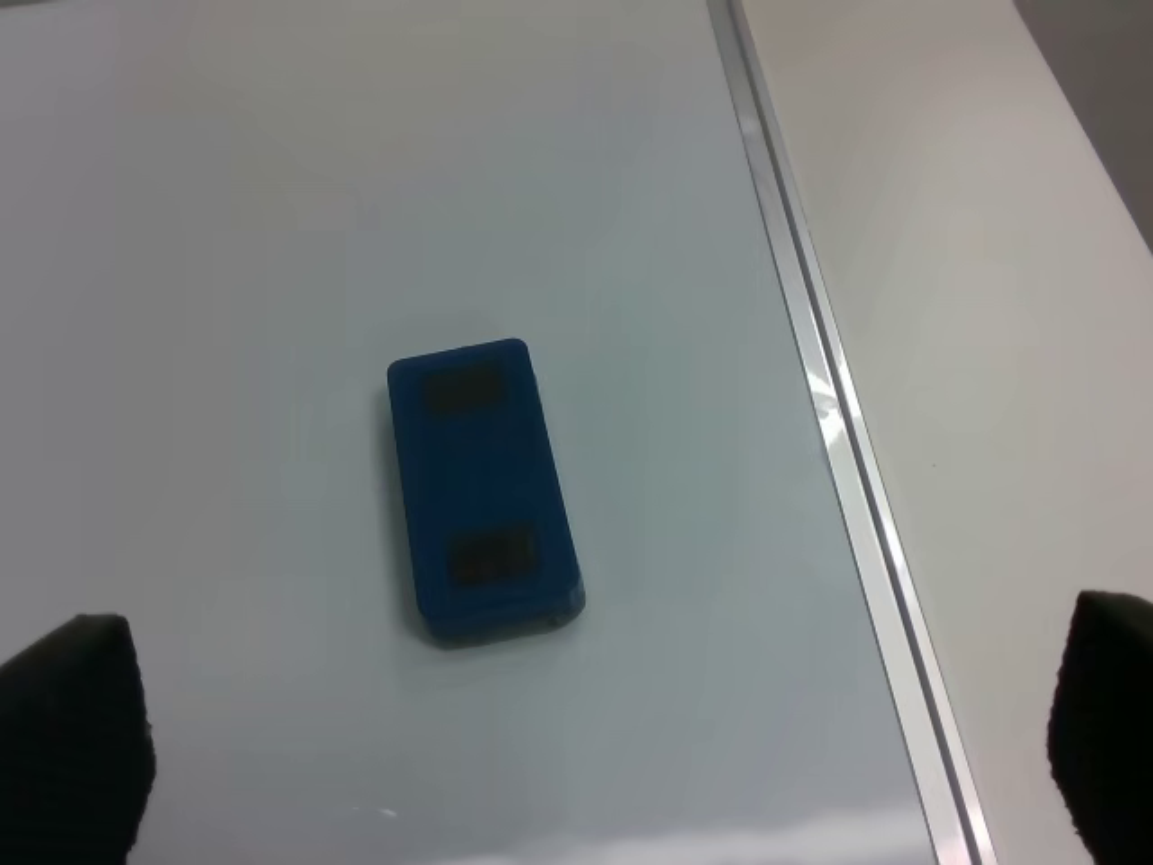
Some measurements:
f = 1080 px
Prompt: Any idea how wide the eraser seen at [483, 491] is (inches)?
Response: It's about 2.2 inches across.

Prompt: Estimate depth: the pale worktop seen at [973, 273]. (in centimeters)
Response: The camera is 46.3 centimeters from the pale worktop seen at [973, 273].

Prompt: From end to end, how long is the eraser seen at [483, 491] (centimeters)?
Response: Estimated 11.3 centimeters.

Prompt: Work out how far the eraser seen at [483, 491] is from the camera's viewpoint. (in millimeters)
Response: Close to 385 millimeters.

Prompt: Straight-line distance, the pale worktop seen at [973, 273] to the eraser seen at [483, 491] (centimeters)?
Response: Somewhere around 23.4 centimeters.

